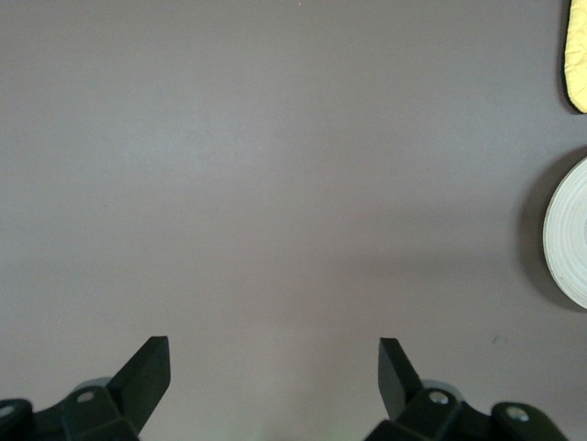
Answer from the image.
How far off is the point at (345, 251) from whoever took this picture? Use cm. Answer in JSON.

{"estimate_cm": 63.6}

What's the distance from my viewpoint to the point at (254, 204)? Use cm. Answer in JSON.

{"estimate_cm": 63.0}

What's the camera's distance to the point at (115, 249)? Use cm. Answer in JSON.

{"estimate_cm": 65.5}

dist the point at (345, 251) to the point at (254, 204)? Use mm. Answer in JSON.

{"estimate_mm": 182}

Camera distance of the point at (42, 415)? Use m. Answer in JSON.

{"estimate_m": 0.105}

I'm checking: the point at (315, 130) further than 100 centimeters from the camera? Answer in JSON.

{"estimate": false}

